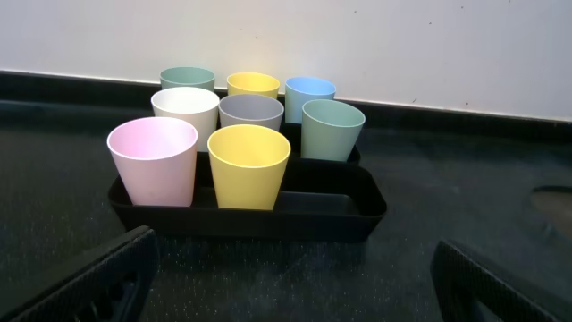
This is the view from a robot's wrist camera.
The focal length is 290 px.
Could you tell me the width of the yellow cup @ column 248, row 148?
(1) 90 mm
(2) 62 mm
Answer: (2) 62 mm
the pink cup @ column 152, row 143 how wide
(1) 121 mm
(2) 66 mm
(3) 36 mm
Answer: (2) 66 mm
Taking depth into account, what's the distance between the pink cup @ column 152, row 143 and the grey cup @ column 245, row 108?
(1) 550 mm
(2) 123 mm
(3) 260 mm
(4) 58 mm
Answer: (2) 123 mm
